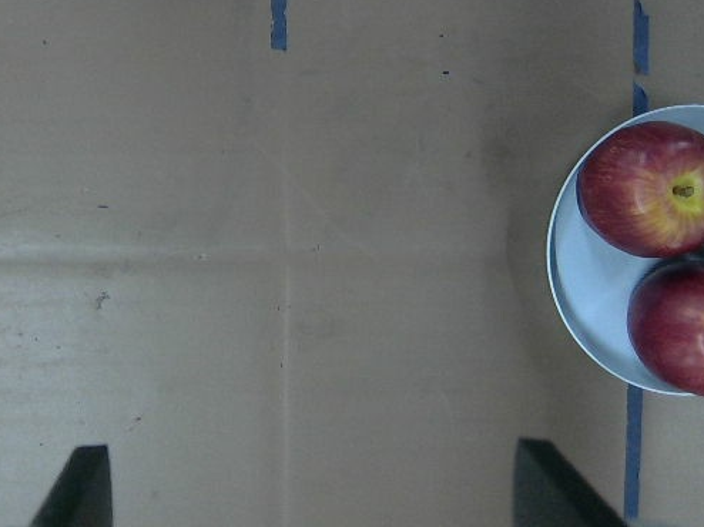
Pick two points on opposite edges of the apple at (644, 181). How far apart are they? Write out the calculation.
True size ≈ 7.7 cm
Endpoints: (644, 121), (644, 257)
Apparent size = 257 - 121 = 136 px
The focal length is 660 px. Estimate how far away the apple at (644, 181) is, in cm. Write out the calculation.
Depth = focal length * true size / apparent size = 660 * 7.7 / 136 = 37.4 cm
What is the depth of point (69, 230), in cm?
42.5
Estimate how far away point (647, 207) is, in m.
0.359
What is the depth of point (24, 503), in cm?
43.1
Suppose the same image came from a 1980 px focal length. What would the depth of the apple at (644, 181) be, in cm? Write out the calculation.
Depth = focal length * true size / apparent size = 1980 * 7.7 / 136 = 112.1 cm
